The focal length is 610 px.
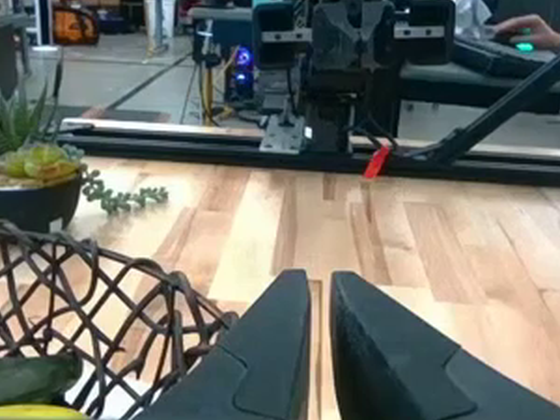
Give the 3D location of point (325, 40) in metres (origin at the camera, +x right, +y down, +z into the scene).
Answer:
(0.042, -0.158, 0.559)

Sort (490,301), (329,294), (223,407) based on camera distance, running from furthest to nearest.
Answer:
1. (490,301)
2. (329,294)
3. (223,407)

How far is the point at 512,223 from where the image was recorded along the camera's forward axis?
59.9cm

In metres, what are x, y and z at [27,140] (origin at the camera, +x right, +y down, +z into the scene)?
(-0.231, -0.063, 0.543)

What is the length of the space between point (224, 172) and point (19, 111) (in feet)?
0.763

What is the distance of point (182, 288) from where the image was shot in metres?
0.262

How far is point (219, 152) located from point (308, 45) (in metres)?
0.188

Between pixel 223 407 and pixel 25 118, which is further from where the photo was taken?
pixel 25 118

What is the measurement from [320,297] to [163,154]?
63.4 cm

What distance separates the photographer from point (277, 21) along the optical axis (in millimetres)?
565

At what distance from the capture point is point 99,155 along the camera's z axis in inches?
27.89

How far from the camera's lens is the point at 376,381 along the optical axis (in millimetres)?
75

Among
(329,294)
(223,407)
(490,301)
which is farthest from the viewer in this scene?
(490,301)

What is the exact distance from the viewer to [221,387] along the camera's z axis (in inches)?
2.53

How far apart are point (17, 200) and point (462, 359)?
1.606 feet

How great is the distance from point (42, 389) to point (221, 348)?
0.203 metres

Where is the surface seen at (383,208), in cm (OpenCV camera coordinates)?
(10.4, -0.2, 61.6)

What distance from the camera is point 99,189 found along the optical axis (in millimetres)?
585

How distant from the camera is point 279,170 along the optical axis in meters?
0.699

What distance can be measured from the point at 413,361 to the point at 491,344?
37.4 centimetres

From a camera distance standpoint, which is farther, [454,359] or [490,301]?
[490,301]

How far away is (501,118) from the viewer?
2.315ft
